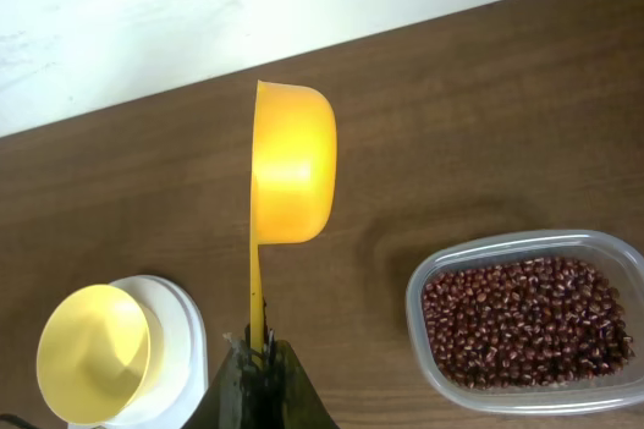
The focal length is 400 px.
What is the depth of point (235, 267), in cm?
43.2
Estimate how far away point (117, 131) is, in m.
0.546
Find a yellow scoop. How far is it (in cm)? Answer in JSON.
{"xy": [293, 137], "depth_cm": 11.0}
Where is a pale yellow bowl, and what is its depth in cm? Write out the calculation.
Location: (98, 348)
Opposite edges: (43, 395), (147, 310)
Size in pixels = √((147 − 43)² + (395 − 310)²) = 134 px
Actual size ≈ 12.5 cm
Depth = focal length × actual size ÷ size in pixels = 400 × 12.5 ÷ 134 = 37.3 cm
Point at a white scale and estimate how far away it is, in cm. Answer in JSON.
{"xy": [158, 412], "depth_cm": 37.2}
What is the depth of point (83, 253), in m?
0.496
